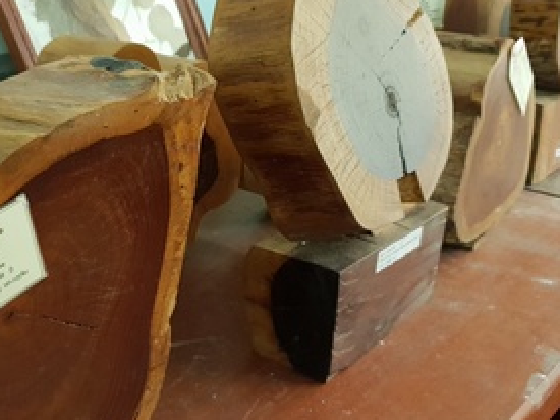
Prompt: Quick one: the spot at x=13, y=241 nearer the lens than the rectangular wood block near x=339, y=290?
A) No
B) Yes
Response: B) Yes

Prompt: how far between the rosewood log near x=330, y=78 and the rectangular wood block near x=339, y=290
A) 185 millimeters
B) 90 millimeters
Response: A) 185 millimeters

Prompt: is the spot at x=359, y=54 further away than 2000 millimeters from cam
A) Yes
B) No
Response: B) No

Prompt: Which one is closer up, the spot at x=218, y=374 or the spot at x=84, y=392?
A) the spot at x=218, y=374
B) the spot at x=84, y=392
Response: B) the spot at x=84, y=392

Prompt: Tell me the distance between the camera and the rosewood log near x=330, y=78.
A) 991 millimeters
B) 522 millimeters
Response: A) 991 millimeters

